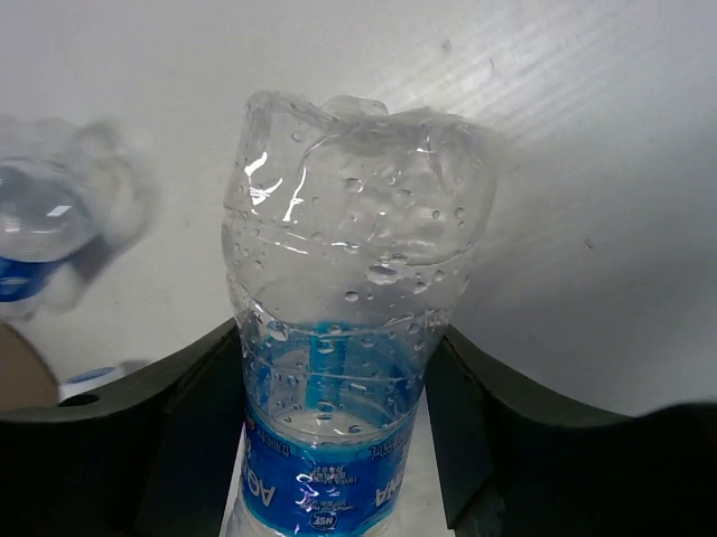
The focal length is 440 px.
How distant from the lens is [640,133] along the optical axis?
0.14m

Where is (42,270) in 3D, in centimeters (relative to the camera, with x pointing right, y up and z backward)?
(-15.6, 0.3, -21.4)

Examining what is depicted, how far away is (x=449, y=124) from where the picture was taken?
15.4 cm

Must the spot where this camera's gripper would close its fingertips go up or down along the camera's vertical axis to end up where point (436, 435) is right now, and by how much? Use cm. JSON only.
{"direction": "down", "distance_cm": 2.7}

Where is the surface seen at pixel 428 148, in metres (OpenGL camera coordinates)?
(0.024, 0.044, -0.151)

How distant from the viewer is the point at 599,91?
13.6cm

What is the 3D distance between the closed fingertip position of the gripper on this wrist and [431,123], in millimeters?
78

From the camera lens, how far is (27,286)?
221 millimetres

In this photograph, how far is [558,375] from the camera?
164mm

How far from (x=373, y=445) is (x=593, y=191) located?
107 mm

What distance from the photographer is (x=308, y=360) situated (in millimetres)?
112

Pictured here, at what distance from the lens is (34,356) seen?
293 mm

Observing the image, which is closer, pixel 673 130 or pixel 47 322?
pixel 673 130

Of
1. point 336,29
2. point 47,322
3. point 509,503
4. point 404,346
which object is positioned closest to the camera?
point 509,503

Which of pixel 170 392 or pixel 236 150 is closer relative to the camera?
pixel 170 392

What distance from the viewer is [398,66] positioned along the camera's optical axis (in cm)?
15.7

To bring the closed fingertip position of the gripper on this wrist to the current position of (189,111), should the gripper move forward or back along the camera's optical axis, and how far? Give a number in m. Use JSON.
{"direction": "forward", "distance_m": 0.047}

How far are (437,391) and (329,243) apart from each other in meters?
0.05

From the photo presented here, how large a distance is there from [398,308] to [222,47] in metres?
0.14

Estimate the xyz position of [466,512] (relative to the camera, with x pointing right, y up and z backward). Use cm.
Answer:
(2.2, -4.8, -8.8)

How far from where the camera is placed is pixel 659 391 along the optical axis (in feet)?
0.50

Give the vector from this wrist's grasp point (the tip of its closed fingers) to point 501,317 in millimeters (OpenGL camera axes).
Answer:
(60, 1, -17)

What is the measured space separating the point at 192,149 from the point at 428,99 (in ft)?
0.37

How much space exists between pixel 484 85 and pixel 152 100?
0.493ft

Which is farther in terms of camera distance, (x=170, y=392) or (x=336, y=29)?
(x=336, y=29)

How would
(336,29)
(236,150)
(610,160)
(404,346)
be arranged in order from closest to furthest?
(404,346) < (610,160) < (336,29) < (236,150)

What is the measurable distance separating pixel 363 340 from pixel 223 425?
0.04 metres
